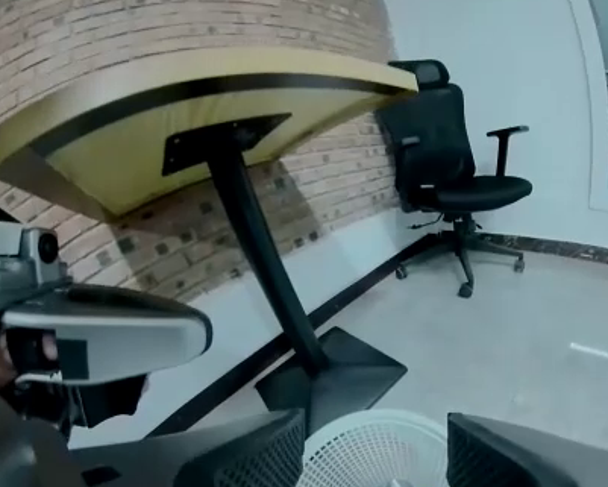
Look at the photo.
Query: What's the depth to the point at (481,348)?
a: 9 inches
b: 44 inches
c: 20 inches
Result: c
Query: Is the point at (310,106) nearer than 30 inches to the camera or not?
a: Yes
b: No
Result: a
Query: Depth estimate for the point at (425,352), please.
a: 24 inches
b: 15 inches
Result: a
